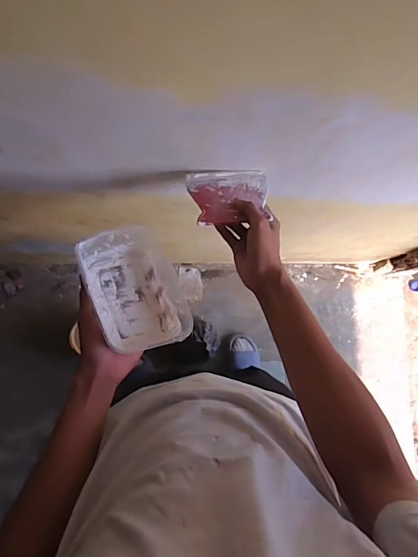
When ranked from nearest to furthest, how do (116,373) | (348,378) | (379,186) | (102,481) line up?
(102,481) → (348,378) → (116,373) → (379,186)

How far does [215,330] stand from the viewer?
1.453m

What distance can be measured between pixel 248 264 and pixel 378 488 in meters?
0.295

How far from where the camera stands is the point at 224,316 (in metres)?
1.477

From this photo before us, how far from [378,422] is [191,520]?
0.753 feet

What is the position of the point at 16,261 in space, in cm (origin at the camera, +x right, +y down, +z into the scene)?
(-69.4, -6.0, 142.3)

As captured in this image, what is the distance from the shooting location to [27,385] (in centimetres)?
144.4

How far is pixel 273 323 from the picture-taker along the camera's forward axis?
515 mm

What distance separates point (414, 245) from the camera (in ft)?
3.750

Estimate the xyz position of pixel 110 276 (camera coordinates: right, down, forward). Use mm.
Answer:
(-142, -3, 573)

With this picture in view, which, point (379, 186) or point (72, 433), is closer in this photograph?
point (72, 433)

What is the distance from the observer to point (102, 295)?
547mm

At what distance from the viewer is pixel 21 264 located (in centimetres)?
143.4

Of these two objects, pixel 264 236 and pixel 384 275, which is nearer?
pixel 264 236

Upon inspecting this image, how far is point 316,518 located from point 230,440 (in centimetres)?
11.5

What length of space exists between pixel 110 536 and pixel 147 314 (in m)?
0.299

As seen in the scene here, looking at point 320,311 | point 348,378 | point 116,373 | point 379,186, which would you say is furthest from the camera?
point 320,311

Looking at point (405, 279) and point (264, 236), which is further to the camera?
point (405, 279)

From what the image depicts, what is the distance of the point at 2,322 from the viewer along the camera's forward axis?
4.695ft

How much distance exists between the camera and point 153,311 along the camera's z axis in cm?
57.2

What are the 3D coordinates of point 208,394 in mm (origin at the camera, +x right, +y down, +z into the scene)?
(-1, 142, 483)

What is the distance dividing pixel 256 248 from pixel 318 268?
41.53 inches

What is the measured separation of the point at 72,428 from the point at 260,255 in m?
0.313
